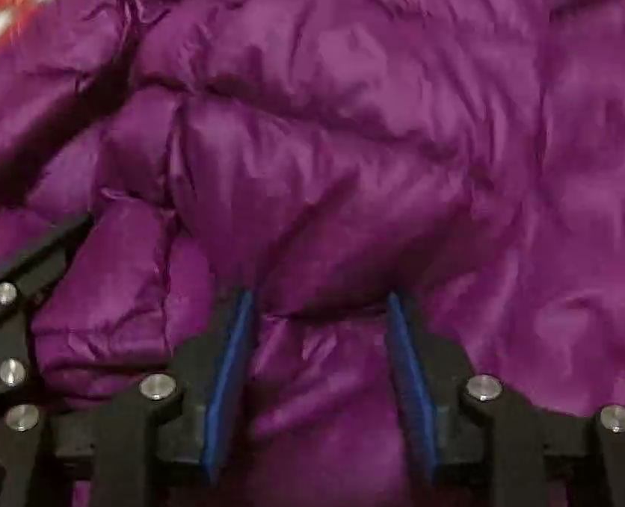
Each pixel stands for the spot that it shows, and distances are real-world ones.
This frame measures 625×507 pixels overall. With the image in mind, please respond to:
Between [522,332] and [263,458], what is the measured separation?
0.076 meters

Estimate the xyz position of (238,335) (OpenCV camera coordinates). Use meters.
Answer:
(-0.016, 0.018, 0.099)

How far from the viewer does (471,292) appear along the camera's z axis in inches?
4.78

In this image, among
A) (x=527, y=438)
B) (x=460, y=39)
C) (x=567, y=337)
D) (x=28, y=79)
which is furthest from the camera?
(x=28, y=79)

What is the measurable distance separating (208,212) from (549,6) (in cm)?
16.2

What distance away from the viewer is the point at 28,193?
0.493ft

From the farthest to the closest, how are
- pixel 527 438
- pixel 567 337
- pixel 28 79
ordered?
1. pixel 28 79
2. pixel 567 337
3. pixel 527 438

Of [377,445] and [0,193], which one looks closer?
[377,445]

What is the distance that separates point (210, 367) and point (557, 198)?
0.364 feet

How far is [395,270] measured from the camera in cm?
12.1

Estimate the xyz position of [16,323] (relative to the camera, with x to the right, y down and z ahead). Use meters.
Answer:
(-0.085, 0.023, 0.113)

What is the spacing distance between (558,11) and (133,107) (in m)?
0.178

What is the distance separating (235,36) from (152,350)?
3.76 inches

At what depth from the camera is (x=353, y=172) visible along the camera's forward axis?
0.373 ft

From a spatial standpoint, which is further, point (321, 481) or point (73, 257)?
point (73, 257)

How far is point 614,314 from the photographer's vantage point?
0.107 metres

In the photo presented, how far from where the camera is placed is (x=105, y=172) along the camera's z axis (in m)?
0.142

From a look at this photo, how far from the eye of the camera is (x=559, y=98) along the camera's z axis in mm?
138

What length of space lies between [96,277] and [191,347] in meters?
0.051

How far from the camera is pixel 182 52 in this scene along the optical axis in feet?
0.447

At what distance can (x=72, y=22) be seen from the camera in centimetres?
16.5

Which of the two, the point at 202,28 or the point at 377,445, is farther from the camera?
the point at 202,28

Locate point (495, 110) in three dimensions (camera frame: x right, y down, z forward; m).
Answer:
(0.055, -0.041, 0.124)
